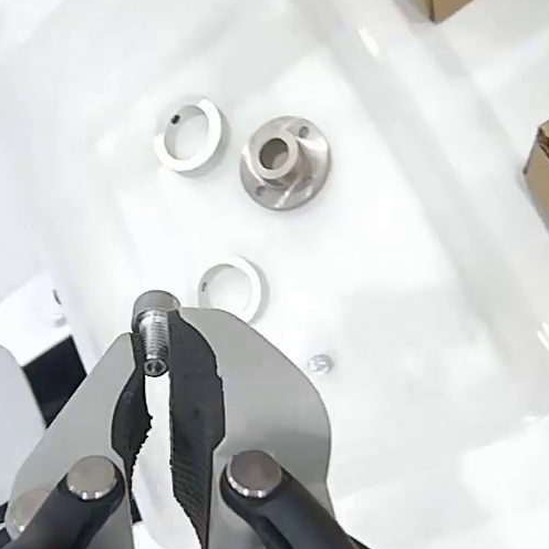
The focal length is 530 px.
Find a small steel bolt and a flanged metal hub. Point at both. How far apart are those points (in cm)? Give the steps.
Small steel bolt: at (154, 322), depth ≈ 12.9 cm
Flanged metal hub: at (283, 164), depth ≈ 30.5 cm
Offset in the image plane ≈ 11.8 cm
Depth offset = 30.5 - 12.9 = 17.6 cm
Straight-line distance = √(offset in the image plane² + depth offset²) = √(11.8² + 17.6²) = 21.2 cm
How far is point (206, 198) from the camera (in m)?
0.357
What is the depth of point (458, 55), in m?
0.283
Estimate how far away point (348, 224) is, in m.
0.313
